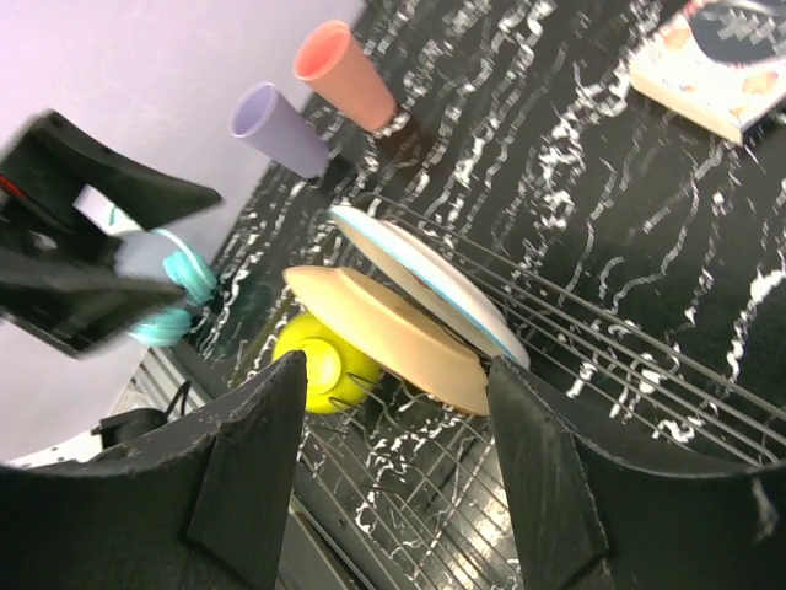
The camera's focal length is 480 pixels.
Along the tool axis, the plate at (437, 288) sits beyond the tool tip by 113 mm.
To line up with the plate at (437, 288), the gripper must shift right.
